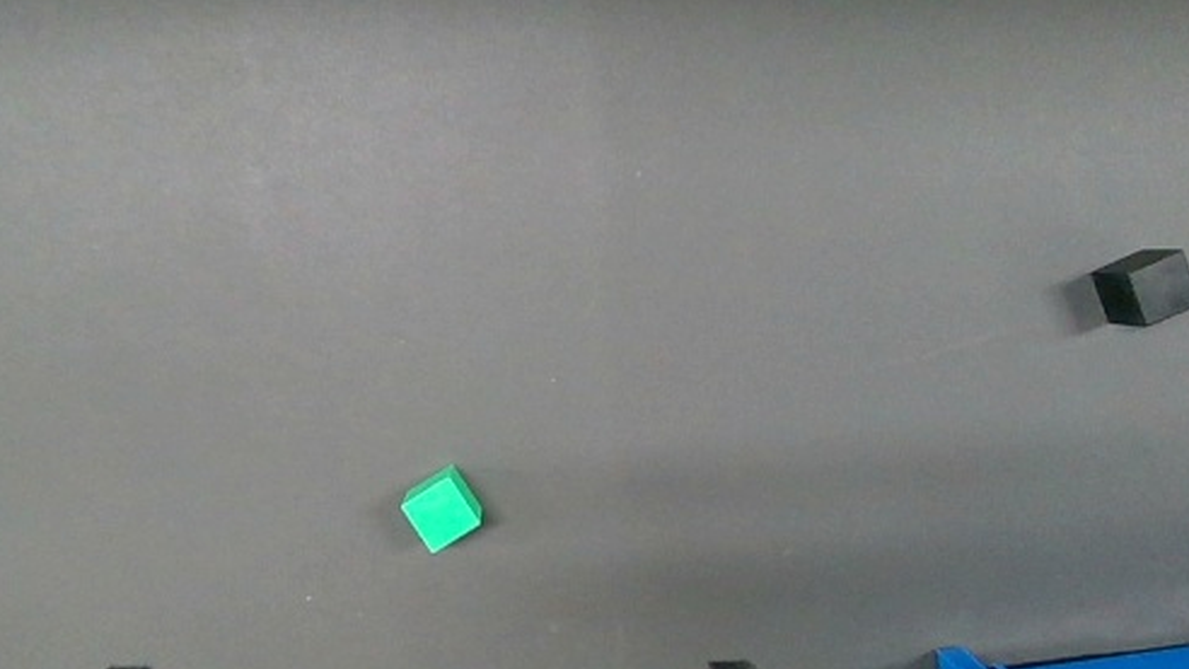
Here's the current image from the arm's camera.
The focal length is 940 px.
Question: If y increases upward from the bottom of the image, is the y of the green cube located at (443, 508) minus the y of the black cube located at (1141, 288) negative or positive?
A) negative
B) positive
Answer: A

Question: In the camera image, which way does the gripper travel when it goes straight from the black cube located at (1141, 288) over to the green cube located at (443, 508): right or left?
A) right
B) left
Answer: B

Question: With x increasing to the right across the image, is the x-coordinate of the green cube located at (443, 508) greater than that of the black cube located at (1141, 288)?
A) yes
B) no
Answer: B

